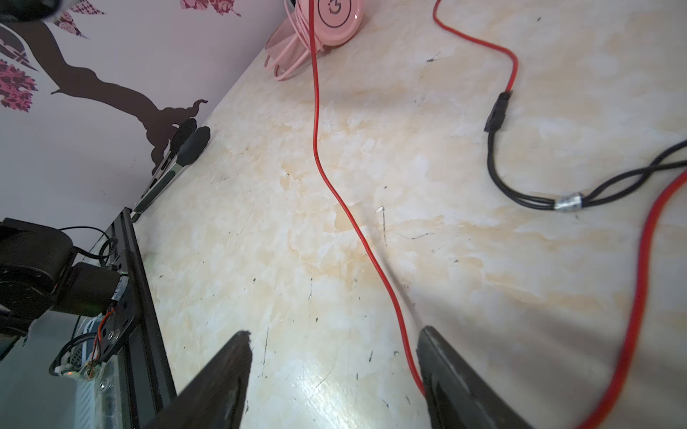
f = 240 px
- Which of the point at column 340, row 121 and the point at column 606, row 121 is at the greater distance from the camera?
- the point at column 340, row 121
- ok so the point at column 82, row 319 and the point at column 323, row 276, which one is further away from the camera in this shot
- the point at column 82, row 319
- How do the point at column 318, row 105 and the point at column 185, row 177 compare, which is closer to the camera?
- the point at column 318, row 105
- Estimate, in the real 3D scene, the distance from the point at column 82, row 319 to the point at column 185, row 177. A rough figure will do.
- roughly 0.27 m
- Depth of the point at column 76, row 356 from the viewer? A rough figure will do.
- roughly 0.36 m
